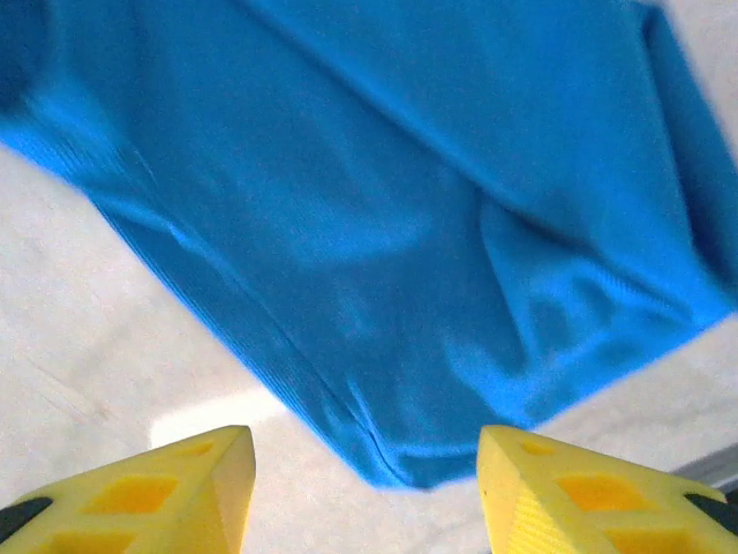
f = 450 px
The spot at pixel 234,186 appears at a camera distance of 18.6cm.
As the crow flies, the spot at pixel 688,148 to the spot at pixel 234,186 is 20.6cm.
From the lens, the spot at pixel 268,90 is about 18.3cm away.
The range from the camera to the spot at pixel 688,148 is 20.8cm.
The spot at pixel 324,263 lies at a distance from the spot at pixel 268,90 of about 7.5cm.
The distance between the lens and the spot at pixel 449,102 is 19.8cm.
